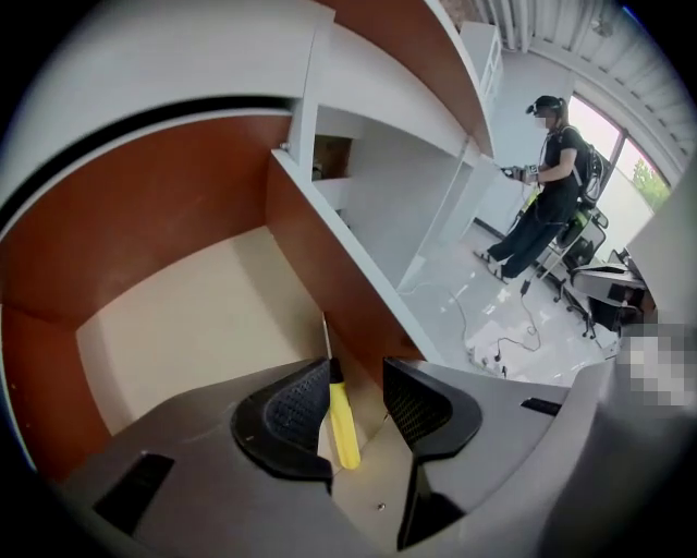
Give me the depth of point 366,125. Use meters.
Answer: 0.515 meters.
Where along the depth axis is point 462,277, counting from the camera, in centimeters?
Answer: 106.7 centimeters.
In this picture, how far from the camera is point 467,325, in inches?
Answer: 31.4 inches.
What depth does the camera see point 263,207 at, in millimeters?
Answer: 146 millimeters.
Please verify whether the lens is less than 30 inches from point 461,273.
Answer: No.
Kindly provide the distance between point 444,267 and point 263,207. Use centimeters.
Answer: 120.5 centimeters.
